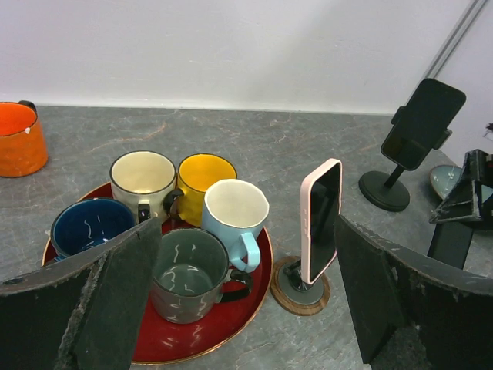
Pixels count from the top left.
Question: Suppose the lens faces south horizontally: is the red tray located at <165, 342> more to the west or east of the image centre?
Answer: East.

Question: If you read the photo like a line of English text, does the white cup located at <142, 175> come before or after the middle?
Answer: Before.

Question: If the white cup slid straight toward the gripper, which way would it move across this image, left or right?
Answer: Right.

